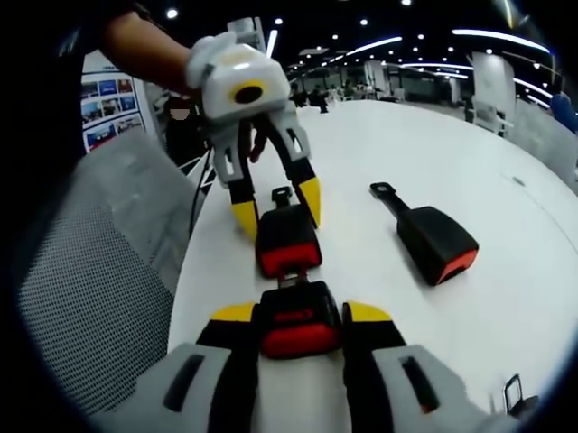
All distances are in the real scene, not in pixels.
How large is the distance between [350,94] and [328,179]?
5942 mm

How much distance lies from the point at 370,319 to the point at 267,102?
0.157 meters

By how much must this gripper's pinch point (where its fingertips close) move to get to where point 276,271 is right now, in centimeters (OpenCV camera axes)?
(-1.9, -2.3, 2.0)

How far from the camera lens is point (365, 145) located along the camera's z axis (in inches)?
14.63

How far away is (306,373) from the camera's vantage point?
92 mm

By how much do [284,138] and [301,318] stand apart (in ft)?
0.520

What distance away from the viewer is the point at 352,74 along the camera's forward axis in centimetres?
439.0

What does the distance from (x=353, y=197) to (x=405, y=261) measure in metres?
0.110

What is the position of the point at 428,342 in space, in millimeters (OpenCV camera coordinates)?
(88, 81, 85)

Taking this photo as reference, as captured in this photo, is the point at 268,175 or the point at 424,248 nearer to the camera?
the point at 424,248

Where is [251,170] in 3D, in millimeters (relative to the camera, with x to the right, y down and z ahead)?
(-88, -100, 362)

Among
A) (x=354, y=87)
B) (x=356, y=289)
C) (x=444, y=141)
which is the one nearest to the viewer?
(x=356, y=289)

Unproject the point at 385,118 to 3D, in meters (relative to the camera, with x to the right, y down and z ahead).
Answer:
(0.350, -0.405, 0.613)

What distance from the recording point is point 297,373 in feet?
0.303

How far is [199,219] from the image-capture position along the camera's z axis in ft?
0.837

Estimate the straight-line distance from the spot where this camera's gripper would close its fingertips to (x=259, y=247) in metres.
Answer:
0.057

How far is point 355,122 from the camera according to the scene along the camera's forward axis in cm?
58.7

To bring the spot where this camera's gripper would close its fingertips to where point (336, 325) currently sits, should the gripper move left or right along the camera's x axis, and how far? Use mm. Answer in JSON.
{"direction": "right", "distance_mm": 19}

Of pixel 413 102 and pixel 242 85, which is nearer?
pixel 242 85

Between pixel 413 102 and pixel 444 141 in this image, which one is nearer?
pixel 444 141

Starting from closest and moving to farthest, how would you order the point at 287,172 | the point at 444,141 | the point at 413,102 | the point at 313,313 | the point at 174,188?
the point at 313,313, the point at 287,172, the point at 174,188, the point at 444,141, the point at 413,102

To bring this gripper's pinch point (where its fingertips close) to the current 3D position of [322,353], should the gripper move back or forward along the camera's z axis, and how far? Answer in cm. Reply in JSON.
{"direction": "back", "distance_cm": 2.6}

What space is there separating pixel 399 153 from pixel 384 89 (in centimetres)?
593.0

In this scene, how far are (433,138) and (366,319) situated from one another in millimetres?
532

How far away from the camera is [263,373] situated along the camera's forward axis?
9.4 cm

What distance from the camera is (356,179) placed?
25.9cm

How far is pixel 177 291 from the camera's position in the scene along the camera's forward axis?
0.516ft
